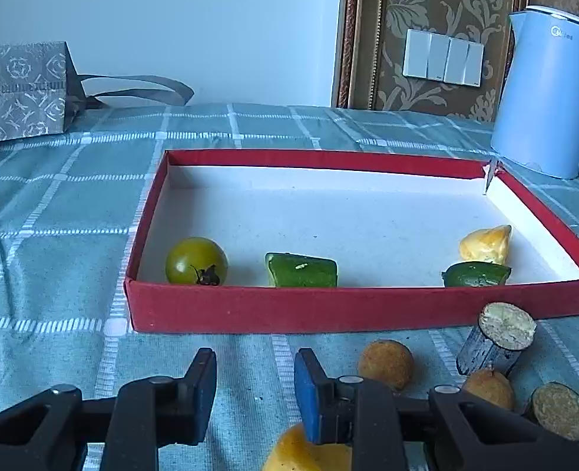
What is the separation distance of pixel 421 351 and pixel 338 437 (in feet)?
0.478

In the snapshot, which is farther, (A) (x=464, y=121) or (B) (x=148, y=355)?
(A) (x=464, y=121)

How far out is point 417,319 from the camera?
0.234 m

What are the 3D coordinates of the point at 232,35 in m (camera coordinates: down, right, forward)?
(-0.342, -0.092, 0.697)

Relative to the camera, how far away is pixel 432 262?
306 mm

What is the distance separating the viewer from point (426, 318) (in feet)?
0.765

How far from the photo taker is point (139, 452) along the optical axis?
0.213 feet

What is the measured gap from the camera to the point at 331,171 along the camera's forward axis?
383 millimetres

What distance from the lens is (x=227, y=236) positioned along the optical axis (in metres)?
0.306

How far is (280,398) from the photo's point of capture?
0.193 meters

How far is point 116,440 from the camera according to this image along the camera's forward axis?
0.067m

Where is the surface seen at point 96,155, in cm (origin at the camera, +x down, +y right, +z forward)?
(-8.6, -20.3, 43.1)

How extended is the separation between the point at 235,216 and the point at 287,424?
0.602 ft

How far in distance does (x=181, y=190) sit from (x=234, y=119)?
9.39 inches

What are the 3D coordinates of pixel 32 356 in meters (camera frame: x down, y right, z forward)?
(0.062, -0.132, 0.193)

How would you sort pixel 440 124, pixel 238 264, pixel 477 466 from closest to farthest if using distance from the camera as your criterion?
pixel 477 466, pixel 238 264, pixel 440 124

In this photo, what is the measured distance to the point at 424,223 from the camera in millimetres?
349

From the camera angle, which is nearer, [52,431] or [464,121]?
[52,431]

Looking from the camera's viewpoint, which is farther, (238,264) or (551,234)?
(551,234)

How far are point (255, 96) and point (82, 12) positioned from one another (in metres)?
0.347

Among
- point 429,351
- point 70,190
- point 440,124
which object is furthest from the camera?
point 440,124

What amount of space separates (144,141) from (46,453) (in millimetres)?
454
